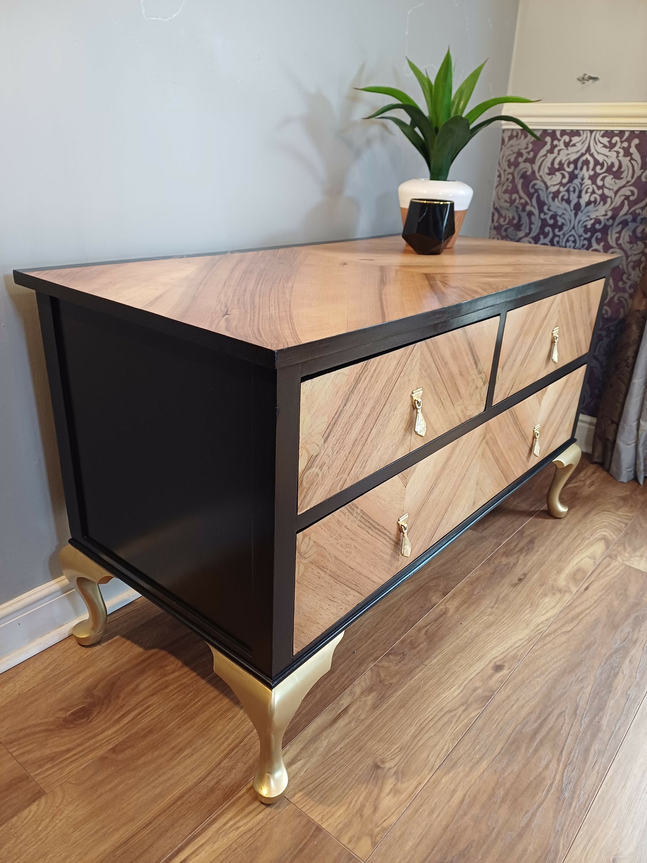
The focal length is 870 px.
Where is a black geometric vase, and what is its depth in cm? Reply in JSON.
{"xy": [429, 225], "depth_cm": 153.7}
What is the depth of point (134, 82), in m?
1.356
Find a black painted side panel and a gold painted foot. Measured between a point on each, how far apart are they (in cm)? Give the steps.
Black painted side panel: at (165, 460), depth ~ 119.2 cm
Gold painted foot: at (272, 712), depth ~ 115.1 cm
Offset in the image plane ~ 36.4 cm
Depth offset = 119.2 - 115.1 = 4.1 cm
Distance = sqrt(offset in the image plane**2 + depth offset**2) = sqrt(36.4**2 + 4.1**2) = 36.6 cm
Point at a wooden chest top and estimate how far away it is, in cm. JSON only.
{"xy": [314, 287], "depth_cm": 125.8}
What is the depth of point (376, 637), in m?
1.563
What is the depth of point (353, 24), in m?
1.685
